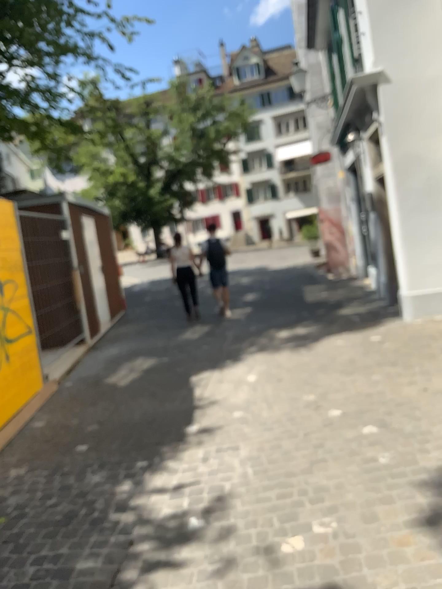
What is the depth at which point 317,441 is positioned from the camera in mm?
3213

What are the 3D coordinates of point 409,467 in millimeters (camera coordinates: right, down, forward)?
(1004, 932, 2656)

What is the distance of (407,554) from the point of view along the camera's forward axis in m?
2.02

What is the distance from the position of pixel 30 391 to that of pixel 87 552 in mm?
2732

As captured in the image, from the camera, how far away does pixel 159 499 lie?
115 inches

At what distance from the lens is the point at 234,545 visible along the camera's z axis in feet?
7.69

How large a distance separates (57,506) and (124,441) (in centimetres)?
91

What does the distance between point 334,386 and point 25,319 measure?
307 cm

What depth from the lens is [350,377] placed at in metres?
4.33

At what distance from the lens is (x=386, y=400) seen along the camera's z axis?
3.63m

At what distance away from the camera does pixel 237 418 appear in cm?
399

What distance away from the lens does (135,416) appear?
4.46 m

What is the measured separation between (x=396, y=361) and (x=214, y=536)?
266 centimetres

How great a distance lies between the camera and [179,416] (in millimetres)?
4305

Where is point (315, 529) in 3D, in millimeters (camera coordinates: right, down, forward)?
(434, 1099, 2309)

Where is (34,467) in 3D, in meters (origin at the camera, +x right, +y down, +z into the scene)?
(-1.36, 1.27, 3.62)
